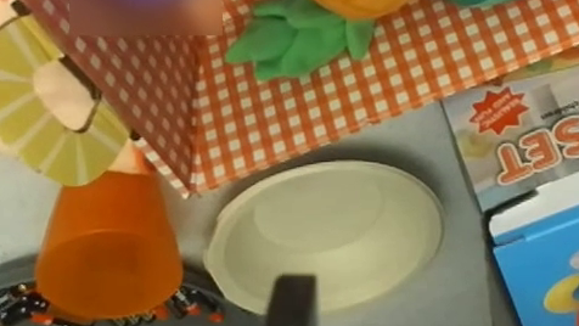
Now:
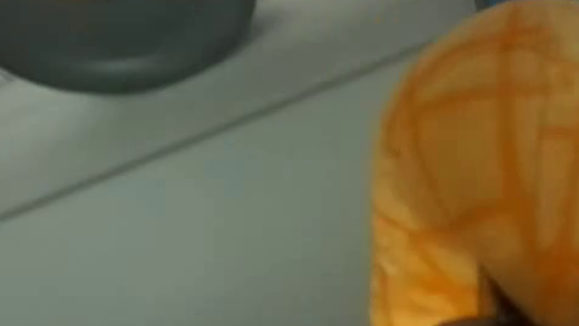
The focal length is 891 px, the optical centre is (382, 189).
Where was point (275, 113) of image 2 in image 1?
out of view
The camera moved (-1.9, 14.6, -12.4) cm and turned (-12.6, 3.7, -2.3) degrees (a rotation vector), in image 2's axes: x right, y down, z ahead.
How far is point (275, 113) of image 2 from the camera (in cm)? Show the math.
In image 1: out of view, so can't triangulate
Estimated depth ≈ 84.1 cm
